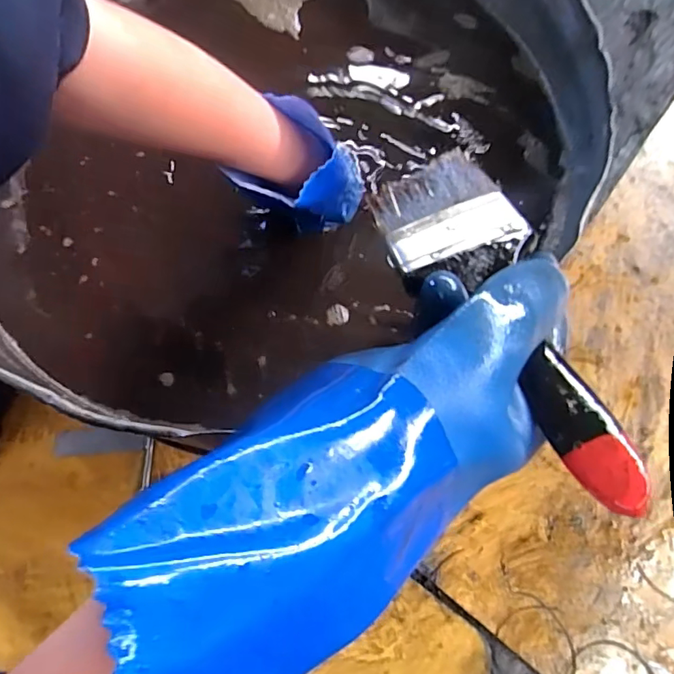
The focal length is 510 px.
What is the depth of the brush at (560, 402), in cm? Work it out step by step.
Edges: (384, 184), (649, 496)
True size parallel to the image plane ≈ 19.1 cm
Size in the image = √((649 − 384)² + (496 − 184)²) = 409 px
Depth = focal length × true size ÷ size in the image = 510 × 19.1 ÷ 409 = 23.8 cm
